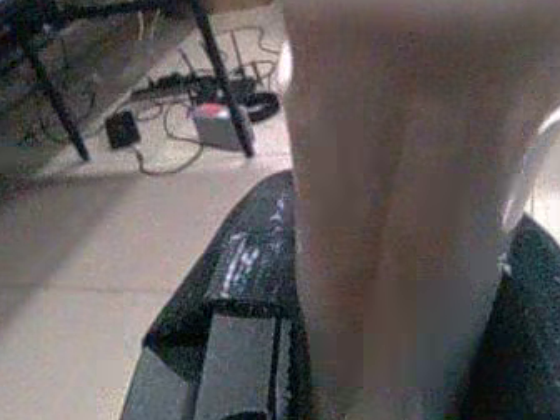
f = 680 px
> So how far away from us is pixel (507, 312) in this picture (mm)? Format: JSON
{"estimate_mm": 63}
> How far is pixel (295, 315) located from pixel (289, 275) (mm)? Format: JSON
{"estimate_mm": 4}
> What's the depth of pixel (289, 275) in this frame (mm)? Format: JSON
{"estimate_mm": 65}
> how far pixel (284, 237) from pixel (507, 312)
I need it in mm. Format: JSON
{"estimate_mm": 24}
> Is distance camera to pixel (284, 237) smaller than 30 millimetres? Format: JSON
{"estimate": false}
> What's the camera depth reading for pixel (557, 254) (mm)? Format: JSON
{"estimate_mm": 70}
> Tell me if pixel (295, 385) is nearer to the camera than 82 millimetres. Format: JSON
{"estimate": true}
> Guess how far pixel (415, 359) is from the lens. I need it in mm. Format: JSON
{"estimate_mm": 64}
